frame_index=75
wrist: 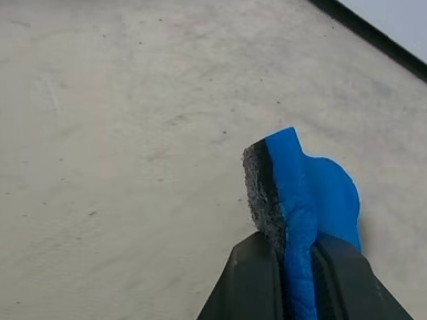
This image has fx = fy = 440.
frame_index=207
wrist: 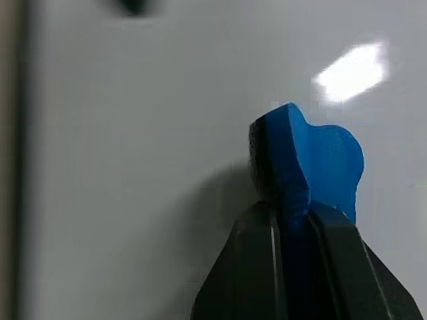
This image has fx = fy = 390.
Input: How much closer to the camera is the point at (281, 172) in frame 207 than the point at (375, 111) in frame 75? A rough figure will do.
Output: 8cm.
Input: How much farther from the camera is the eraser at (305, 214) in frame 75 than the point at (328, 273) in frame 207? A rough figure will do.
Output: 2cm.
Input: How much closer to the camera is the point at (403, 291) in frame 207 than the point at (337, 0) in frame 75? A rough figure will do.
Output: 13cm.
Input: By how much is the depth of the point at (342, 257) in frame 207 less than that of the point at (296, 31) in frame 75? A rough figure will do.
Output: 12cm.
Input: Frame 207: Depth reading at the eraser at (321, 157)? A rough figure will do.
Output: 10cm.
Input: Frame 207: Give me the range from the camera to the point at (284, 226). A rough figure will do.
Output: 8cm.
